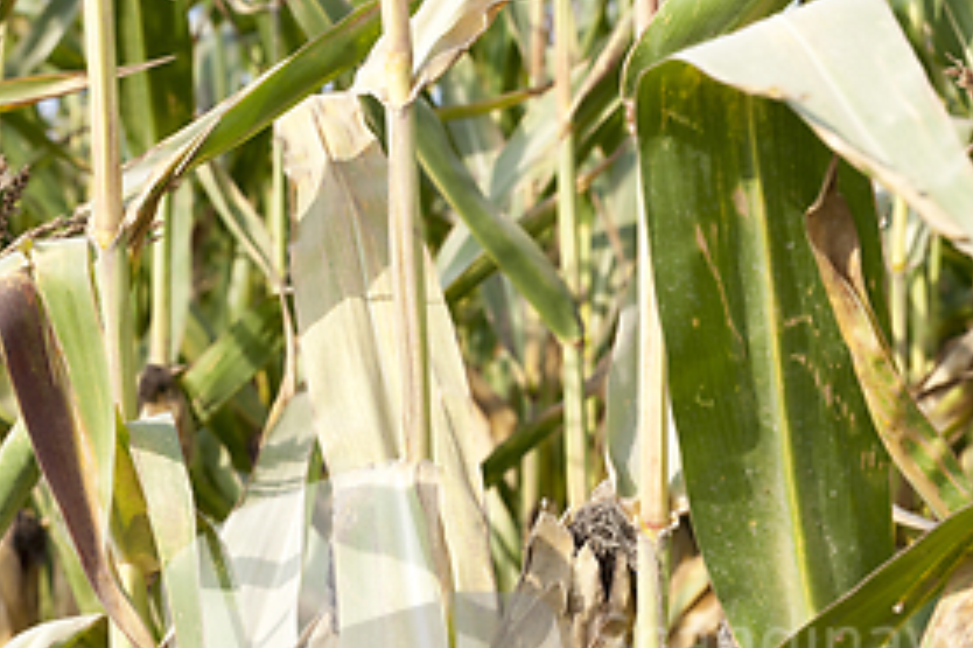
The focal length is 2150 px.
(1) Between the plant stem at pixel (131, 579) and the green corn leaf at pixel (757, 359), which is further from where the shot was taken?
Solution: The plant stem.
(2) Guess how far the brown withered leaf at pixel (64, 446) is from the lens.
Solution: About 106.8 cm.
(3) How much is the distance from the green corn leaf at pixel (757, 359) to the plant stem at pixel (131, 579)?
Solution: About 36.5 cm.
